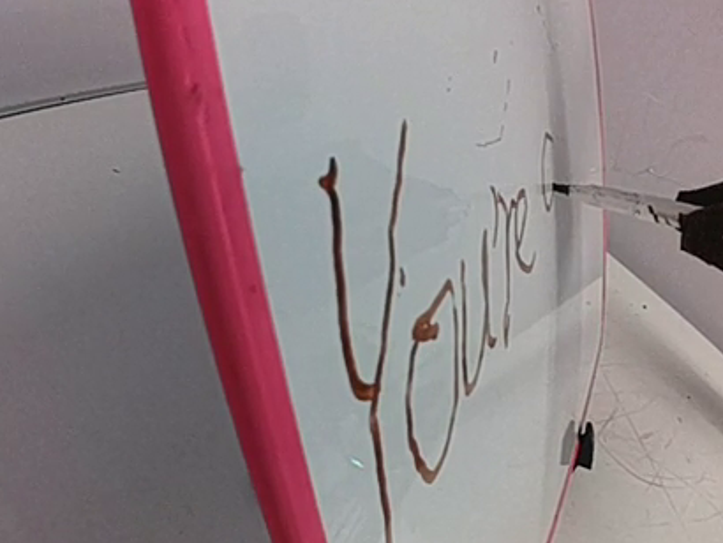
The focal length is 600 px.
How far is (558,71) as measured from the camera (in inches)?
8.70

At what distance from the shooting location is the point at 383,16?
0.083 metres

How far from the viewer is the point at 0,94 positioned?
0.422 m

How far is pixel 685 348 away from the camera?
61.0 centimetres

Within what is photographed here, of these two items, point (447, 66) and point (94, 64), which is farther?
point (94, 64)

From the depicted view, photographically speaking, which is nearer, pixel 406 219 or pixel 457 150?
pixel 406 219

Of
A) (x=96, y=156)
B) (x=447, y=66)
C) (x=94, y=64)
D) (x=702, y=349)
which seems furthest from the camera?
(x=702, y=349)

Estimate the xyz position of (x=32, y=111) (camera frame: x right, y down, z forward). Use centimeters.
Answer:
(-26.3, -13.2, 42.3)

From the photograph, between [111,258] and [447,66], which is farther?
[111,258]

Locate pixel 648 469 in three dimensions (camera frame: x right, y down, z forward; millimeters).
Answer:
(225, 151, 415)

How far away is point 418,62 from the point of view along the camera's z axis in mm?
96

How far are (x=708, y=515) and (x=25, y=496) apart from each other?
47.8 centimetres

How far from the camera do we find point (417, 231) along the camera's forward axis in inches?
3.77

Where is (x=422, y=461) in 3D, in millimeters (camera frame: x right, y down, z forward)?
(11, 34, 104)

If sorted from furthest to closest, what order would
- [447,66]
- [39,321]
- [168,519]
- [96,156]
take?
[96,156] → [39,321] → [168,519] → [447,66]

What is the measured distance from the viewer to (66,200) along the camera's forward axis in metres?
0.365

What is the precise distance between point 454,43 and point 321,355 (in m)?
0.072

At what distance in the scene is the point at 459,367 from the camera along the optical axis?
11.9 cm

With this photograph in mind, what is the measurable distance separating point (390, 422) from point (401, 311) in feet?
0.056

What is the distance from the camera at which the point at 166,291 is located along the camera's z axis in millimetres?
345

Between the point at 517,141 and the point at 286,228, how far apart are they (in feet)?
0.368

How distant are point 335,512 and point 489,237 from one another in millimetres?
79
